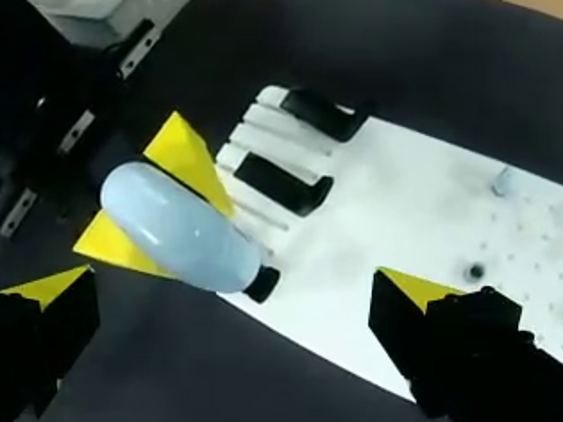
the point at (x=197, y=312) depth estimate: 24.5 cm
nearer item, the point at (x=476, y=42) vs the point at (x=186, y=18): The point at (x=476, y=42)
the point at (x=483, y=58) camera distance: 26.2 cm
